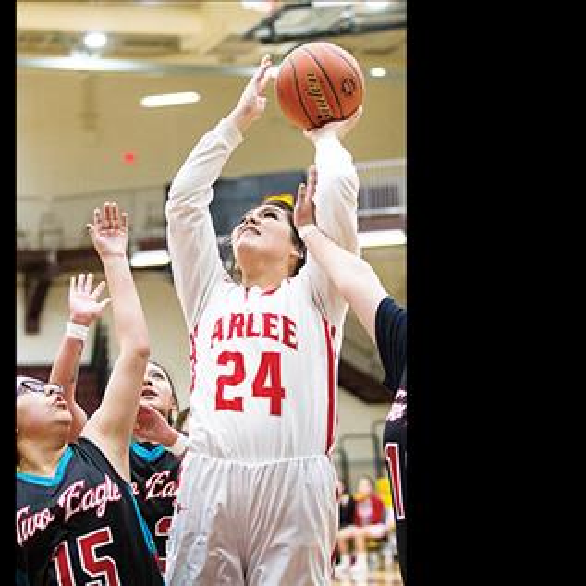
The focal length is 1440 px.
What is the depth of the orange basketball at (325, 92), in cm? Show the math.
Endpoints: (275, 86), (364, 86)
True span: about 26.9 cm
Apparent span = 364 - 275 = 89 px
Distance = focal length * true span / apparent span = 1440 * 26.9 / 89 = 435.2 cm
